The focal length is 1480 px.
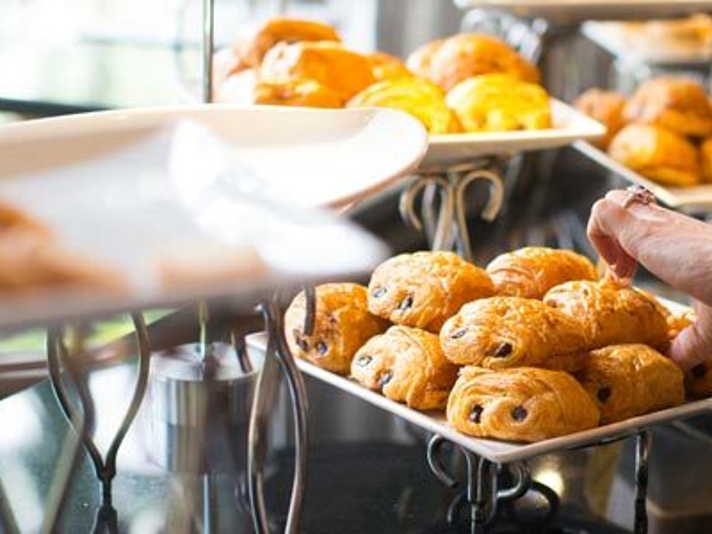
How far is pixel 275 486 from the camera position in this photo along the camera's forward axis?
124cm

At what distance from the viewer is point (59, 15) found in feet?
11.1

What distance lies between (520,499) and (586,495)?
0.06 metres

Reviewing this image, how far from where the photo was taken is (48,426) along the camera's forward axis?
137 centimetres

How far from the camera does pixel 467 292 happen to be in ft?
4.07

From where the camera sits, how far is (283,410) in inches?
56.9

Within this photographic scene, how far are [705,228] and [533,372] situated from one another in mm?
167

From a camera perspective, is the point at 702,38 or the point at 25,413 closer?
the point at 25,413

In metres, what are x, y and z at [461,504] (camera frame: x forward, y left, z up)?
(1.23, -0.09, -0.20)

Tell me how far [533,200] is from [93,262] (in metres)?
1.84

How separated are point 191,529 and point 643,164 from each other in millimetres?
1131

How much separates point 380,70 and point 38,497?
0.74 m

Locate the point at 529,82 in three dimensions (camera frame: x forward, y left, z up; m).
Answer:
(1.92, -0.23, 0.24)

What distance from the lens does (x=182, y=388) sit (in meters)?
1.19

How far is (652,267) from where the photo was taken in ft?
3.43

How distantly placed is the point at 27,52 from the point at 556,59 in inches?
49.9

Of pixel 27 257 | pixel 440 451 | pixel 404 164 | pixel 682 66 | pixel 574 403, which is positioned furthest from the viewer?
pixel 682 66

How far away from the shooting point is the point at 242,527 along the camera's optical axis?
1.14m

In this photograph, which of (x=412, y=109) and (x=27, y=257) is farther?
(x=412, y=109)

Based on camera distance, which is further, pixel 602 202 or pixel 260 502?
pixel 602 202

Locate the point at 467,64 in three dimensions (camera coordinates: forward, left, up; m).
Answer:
(1.89, -0.14, 0.26)

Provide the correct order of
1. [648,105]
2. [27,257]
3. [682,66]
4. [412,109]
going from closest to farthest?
[27,257] → [412,109] → [648,105] → [682,66]

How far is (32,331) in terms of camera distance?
606mm
